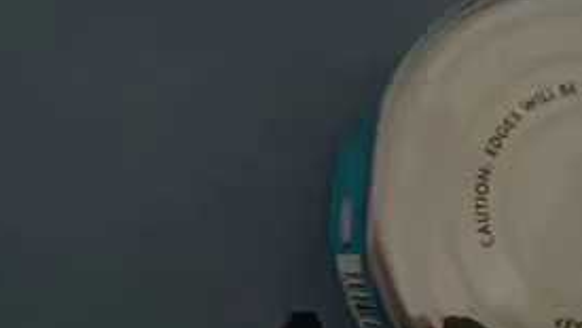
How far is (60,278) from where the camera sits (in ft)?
0.411

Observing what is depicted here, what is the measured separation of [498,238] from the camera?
0.351ft

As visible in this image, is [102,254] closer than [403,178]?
No

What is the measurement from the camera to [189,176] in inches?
5.28

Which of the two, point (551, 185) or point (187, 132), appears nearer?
point (551, 185)

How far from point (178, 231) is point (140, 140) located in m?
0.019

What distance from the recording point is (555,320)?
0.107 m

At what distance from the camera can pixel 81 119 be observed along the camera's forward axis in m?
0.132

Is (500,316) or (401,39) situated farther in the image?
(401,39)

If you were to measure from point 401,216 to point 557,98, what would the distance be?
33 mm

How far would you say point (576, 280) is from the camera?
0.108m

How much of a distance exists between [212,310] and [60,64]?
54mm

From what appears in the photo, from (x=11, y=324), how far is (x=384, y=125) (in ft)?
0.243

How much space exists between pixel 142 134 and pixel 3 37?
0.100 ft

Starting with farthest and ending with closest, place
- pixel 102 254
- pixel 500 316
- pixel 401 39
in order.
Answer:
1. pixel 401 39
2. pixel 102 254
3. pixel 500 316

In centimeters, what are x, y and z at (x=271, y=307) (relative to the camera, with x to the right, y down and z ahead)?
(-0.4, 2.8, 13.2)

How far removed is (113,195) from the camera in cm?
13.0

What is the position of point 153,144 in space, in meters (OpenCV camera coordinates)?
(-0.026, -0.003, 0.134)

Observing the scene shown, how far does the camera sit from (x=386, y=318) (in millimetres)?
104

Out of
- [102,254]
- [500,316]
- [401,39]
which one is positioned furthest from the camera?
[401,39]

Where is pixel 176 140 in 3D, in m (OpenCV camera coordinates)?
(-0.022, -0.004, 0.135)

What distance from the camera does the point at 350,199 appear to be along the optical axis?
11.0cm

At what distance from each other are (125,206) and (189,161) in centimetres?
1.5
